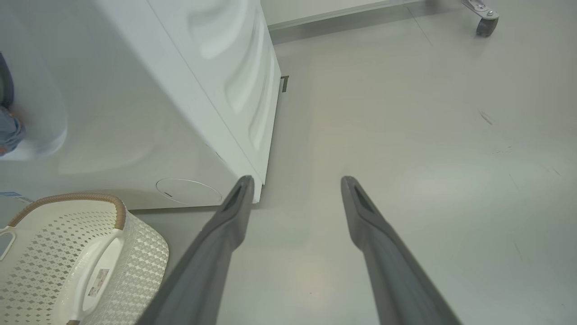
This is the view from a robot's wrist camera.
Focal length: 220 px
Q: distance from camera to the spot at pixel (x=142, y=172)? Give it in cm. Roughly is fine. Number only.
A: 34
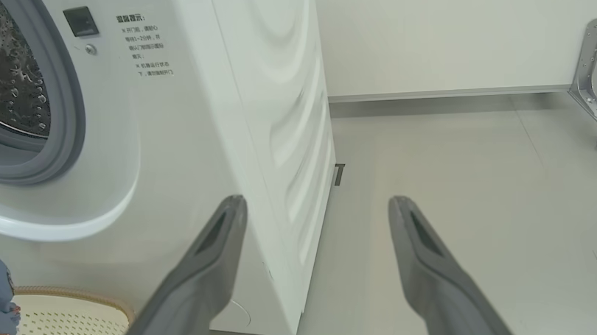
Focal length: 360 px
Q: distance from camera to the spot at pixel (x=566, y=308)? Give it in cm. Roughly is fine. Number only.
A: 50
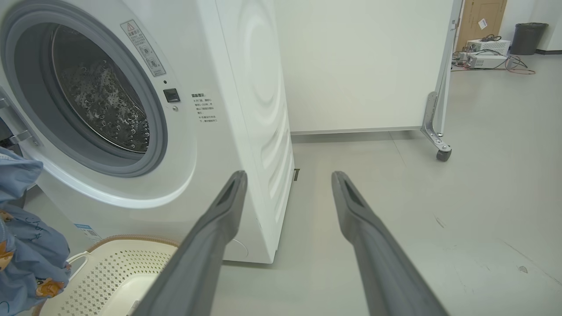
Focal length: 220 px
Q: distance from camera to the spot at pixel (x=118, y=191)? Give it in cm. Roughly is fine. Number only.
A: 51
